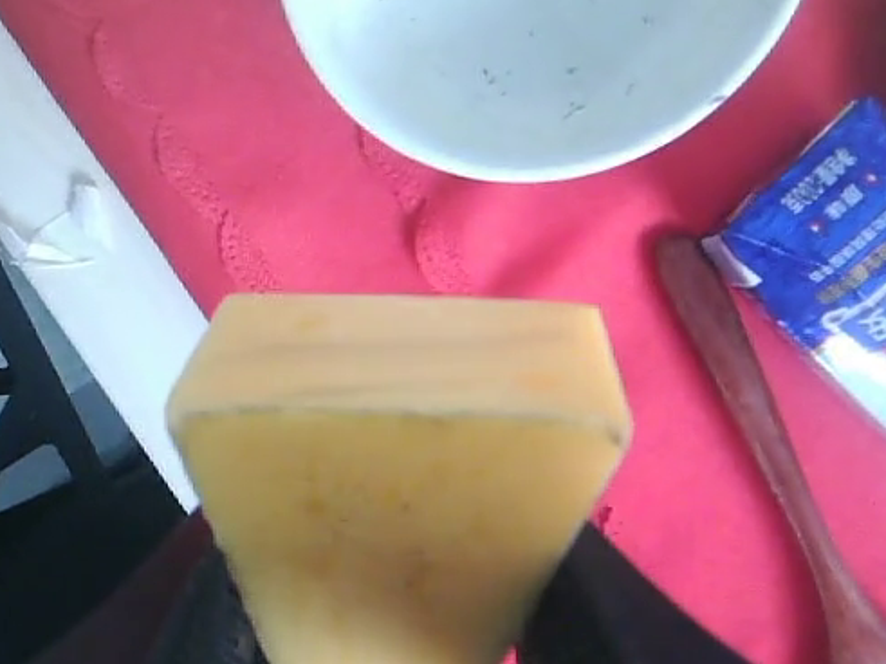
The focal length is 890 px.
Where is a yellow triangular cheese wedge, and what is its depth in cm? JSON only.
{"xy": [403, 455], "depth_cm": 8.6}
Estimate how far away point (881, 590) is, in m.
0.245
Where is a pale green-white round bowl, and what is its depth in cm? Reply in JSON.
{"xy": [549, 24], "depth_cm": 25.5}
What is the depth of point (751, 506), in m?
0.252
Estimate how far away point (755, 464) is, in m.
0.251
